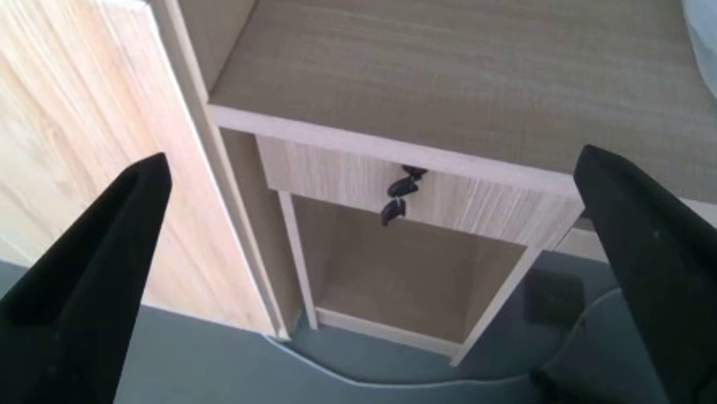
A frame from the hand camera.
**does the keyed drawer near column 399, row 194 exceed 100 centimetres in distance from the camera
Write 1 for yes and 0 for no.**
0

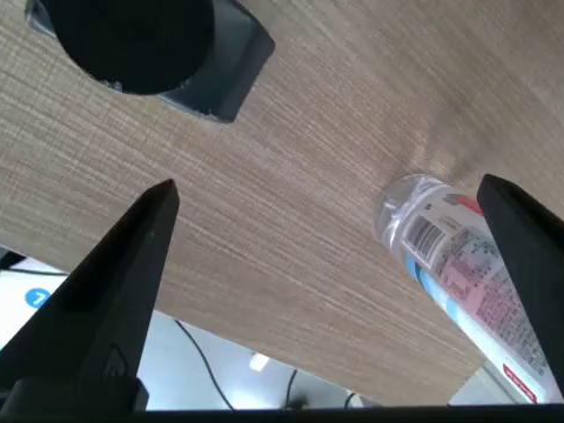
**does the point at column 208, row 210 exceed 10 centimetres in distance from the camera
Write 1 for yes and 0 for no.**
1

